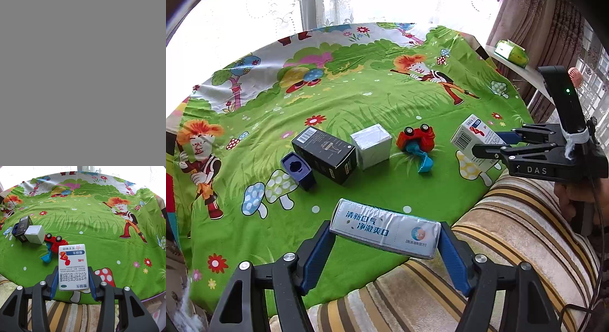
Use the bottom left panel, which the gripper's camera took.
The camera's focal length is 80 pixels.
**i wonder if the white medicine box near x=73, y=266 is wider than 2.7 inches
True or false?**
false

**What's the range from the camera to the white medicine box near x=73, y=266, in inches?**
The white medicine box near x=73, y=266 sits about 4.2 inches away.

